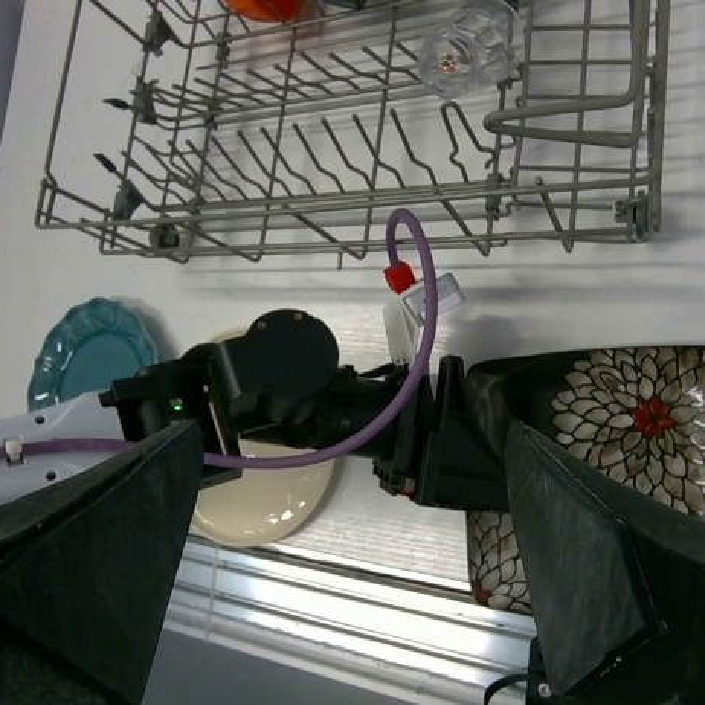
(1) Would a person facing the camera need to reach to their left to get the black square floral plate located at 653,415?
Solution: Yes.
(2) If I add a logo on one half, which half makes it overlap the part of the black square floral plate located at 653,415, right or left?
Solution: Right.
